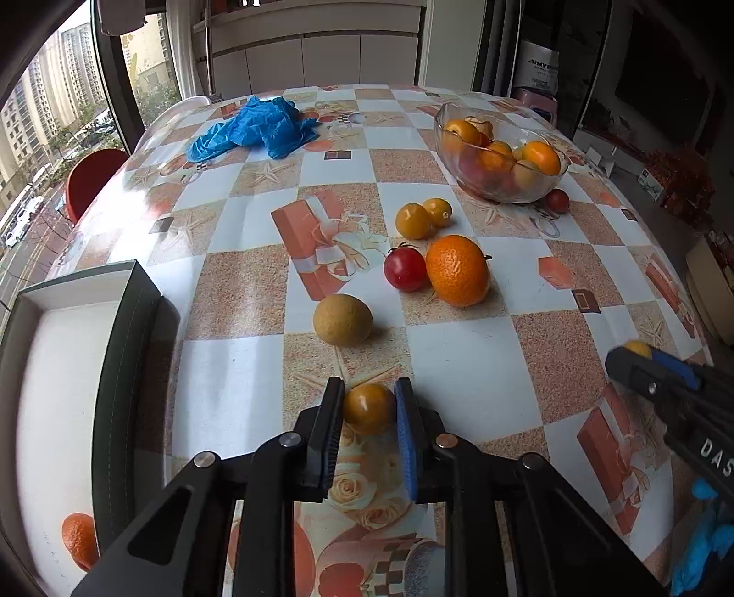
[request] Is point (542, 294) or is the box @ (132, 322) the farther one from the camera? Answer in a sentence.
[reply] Point (542, 294) is further.
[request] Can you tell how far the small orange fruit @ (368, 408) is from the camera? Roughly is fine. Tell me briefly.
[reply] 11 centimetres, roughly.
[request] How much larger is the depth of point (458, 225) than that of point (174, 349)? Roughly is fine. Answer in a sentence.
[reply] It's 6 centimetres deeper.
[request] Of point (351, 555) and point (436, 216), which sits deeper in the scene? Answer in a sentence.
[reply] That's point (436, 216).
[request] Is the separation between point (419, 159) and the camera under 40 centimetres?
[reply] Yes
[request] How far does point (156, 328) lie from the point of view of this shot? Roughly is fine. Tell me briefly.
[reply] Around 14 centimetres.
